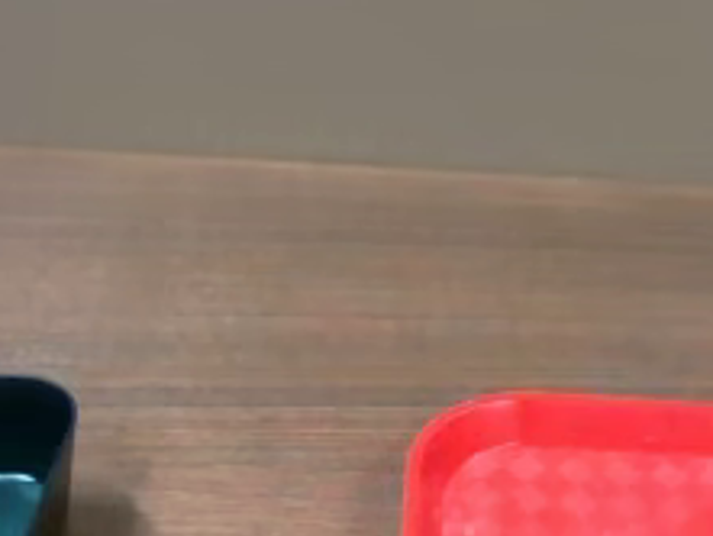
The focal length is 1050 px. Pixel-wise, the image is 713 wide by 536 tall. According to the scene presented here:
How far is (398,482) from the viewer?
0.374m

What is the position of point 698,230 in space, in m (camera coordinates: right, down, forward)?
(0.188, -0.020, 0.557)

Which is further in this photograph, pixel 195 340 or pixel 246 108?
pixel 246 108

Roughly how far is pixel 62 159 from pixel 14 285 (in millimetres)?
138

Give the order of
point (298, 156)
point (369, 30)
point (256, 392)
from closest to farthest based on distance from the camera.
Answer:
point (256, 392) → point (369, 30) → point (298, 156)

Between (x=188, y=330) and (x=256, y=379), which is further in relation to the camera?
(x=188, y=330)

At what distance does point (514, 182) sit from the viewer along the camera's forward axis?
60.4 cm

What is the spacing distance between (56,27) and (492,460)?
36.3cm

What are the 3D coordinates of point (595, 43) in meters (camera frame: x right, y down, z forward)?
(0.135, -0.126, 0.581)

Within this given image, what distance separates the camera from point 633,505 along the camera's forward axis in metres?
0.359

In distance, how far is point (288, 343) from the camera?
1.482 ft

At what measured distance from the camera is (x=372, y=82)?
59.9 centimetres

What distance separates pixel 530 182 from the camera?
0.604m

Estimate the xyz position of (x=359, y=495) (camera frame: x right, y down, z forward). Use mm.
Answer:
(2, 80, 369)

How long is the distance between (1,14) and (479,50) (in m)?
0.260

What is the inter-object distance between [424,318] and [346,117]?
179 mm

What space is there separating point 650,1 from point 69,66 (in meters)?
0.324

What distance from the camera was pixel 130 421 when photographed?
15.86 inches

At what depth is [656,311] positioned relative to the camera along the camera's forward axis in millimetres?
483

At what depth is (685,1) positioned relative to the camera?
56.6 centimetres

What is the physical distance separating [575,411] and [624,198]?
0.773 feet

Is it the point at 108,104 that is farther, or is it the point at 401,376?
the point at 108,104

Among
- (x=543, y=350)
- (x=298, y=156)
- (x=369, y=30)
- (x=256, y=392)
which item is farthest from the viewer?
(x=298, y=156)
